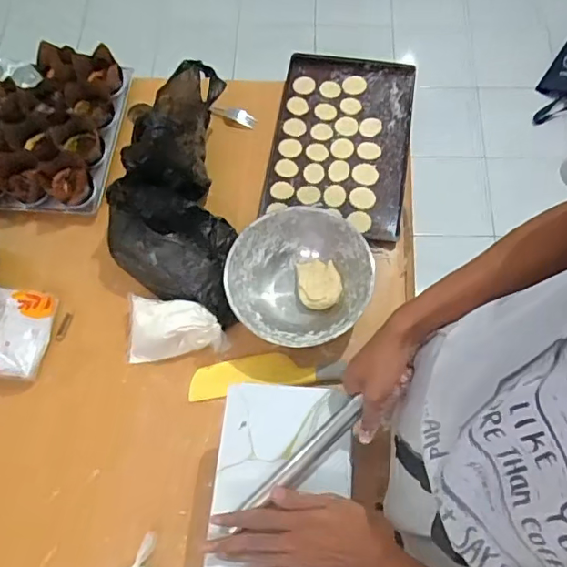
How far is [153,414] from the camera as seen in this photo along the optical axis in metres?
0.795

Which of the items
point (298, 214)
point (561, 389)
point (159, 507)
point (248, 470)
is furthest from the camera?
point (298, 214)

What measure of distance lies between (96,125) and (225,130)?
0.214m

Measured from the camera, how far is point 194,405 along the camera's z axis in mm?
801

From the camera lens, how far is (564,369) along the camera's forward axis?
0.299m

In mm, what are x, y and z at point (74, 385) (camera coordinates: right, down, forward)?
(-310, 152, 823)

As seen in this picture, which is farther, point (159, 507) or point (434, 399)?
point (159, 507)

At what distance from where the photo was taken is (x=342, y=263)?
84.2 cm

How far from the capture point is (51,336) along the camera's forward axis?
0.849m

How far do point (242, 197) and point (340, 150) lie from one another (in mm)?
203

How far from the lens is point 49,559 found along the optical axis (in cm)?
75.9

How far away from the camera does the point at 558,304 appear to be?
0.338m

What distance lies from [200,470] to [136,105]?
0.653m

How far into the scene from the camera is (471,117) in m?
1.797

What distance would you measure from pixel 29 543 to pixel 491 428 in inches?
27.16

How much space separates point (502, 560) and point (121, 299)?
26.15 inches

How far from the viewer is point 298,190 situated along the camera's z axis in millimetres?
906

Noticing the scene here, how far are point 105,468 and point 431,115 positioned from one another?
153.0 cm

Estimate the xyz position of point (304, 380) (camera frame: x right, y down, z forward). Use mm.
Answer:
(35, 146, 791)

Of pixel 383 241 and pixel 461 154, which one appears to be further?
pixel 461 154

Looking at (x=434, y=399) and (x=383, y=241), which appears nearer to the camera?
(x=434, y=399)

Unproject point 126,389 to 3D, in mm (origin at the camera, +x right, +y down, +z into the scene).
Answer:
(-232, 157, 815)

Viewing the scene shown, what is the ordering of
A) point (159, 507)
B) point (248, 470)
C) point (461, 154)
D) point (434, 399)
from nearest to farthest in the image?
point (434, 399), point (248, 470), point (159, 507), point (461, 154)
